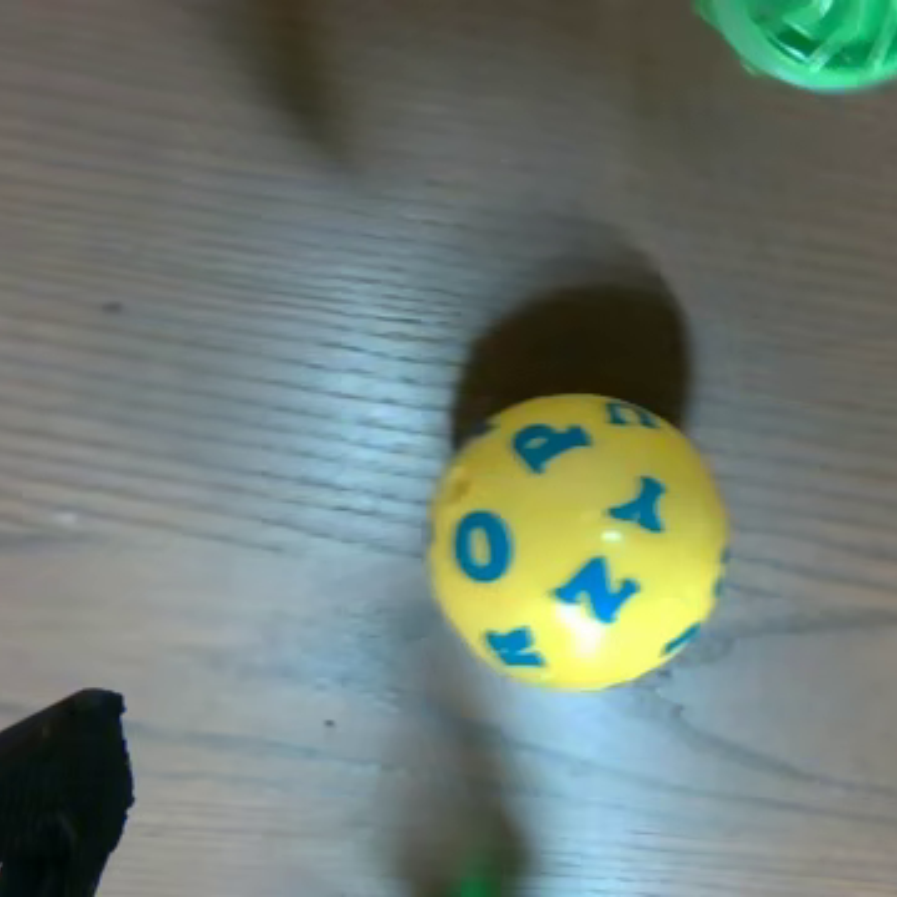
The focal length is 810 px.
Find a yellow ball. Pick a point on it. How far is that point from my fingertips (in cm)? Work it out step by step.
Where the fingertips would meet: pixel (500, 736), depth: about 9.5 cm
Yellow ball: pixel (576, 514), depth: about 15.2 cm
Forward = object depth - fingertip depth = 15.2 - 9.5 = 5.7 cm
Right of the fingertips: about 1.4 cm
Down from the fingertips: about -2.2 cm
Straight-line distance = sqrt(forward^2 + right^2 + down^2) = sqrt(5.7^2 + 1.4^2 + (-2.2)^2) = 6.3 cm
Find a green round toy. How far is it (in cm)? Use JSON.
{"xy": [835, 46], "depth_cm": 14.7}
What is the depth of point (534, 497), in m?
0.155
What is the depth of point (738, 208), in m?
0.184
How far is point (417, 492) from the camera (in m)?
0.214
